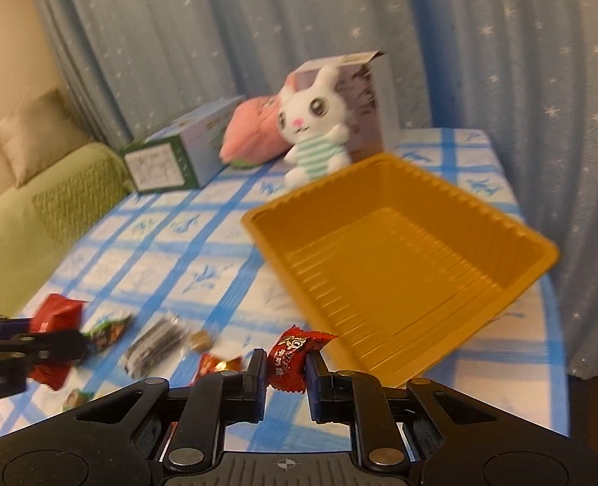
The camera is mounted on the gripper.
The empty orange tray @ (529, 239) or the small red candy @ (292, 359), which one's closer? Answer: The small red candy.
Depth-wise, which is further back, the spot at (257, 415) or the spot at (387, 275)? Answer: The spot at (387, 275).
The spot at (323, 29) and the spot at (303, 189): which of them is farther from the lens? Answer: The spot at (323, 29).
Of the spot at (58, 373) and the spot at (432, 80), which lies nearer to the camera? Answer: The spot at (58, 373).
